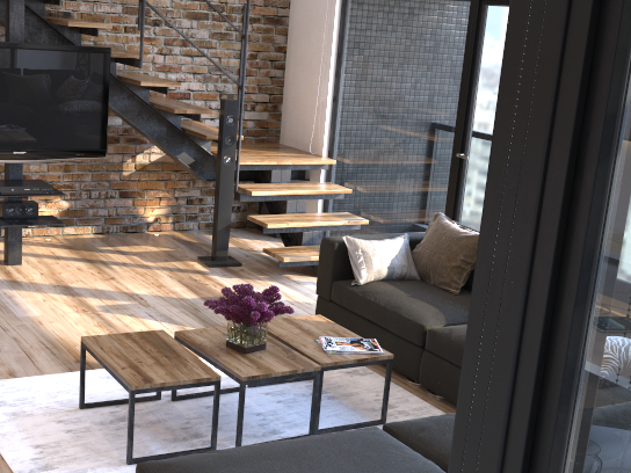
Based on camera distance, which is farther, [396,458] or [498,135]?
[396,458]

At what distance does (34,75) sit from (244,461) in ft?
13.4

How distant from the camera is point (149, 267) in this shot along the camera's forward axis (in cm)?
735

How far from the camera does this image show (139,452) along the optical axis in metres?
4.29

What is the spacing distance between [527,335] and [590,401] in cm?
11

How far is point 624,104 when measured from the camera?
3.92 ft

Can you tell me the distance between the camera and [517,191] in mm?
1289

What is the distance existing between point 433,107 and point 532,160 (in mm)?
6037

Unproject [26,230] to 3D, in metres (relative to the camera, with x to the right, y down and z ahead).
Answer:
(-2.23, -0.05, 7.89)

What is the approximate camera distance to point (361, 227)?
8.02 metres

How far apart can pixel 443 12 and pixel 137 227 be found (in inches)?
119

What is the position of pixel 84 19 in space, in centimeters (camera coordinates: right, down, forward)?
(-174, -163, 778)

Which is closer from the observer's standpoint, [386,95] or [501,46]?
[501,46]

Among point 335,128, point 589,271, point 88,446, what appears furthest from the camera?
point 335,128

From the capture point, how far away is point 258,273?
24.5 feet

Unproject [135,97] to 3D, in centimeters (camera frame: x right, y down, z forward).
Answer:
(-133, -102, 764)

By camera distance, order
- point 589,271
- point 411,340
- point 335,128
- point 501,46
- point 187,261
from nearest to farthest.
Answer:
point 589,271
point 411,340
point 501,46
point 187,261
point 335,128

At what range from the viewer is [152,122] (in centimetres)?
775

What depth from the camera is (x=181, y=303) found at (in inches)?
257

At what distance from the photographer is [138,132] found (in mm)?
8207

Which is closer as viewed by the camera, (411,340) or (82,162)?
(411,340)

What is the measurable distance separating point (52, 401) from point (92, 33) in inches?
125

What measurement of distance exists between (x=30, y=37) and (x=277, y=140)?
246 cm
